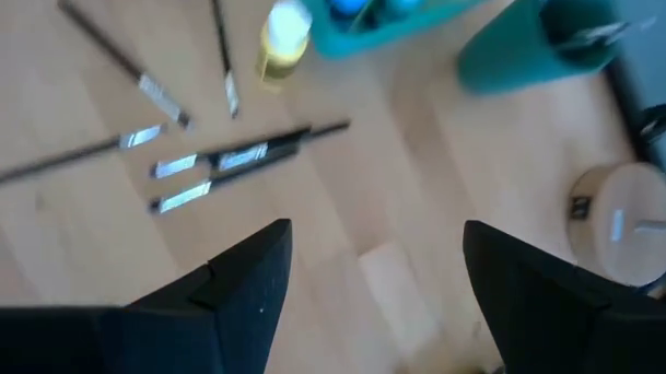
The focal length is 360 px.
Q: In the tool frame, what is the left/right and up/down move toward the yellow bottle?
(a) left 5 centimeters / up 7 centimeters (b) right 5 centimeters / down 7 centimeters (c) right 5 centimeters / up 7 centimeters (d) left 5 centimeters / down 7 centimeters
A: a
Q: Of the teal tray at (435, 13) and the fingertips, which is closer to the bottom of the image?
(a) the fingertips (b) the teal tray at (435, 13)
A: a
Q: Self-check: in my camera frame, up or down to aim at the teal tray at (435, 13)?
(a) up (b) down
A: a
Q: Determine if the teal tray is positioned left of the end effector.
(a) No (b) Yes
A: a
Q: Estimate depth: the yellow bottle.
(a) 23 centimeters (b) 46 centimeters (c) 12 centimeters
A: a
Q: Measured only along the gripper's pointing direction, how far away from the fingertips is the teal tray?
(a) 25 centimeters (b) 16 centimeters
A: a
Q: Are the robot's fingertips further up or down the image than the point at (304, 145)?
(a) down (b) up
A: a
